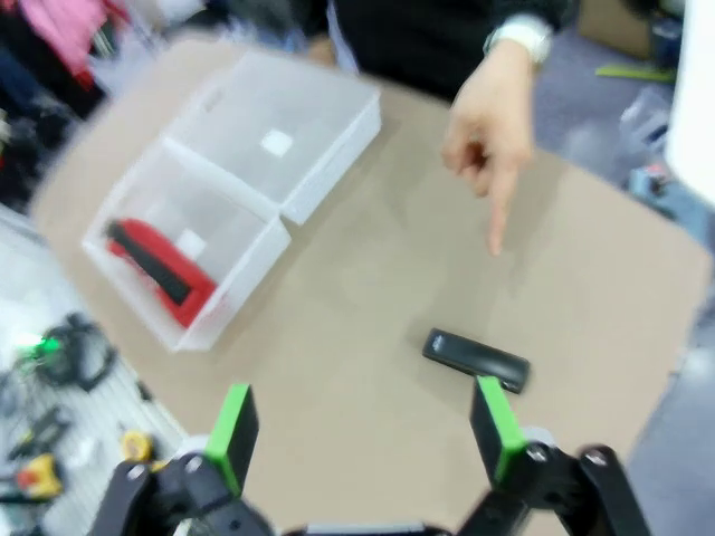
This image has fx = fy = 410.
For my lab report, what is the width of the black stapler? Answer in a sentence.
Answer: I'd put it at 1.4 in.
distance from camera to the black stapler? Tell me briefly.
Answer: 15.4 in.
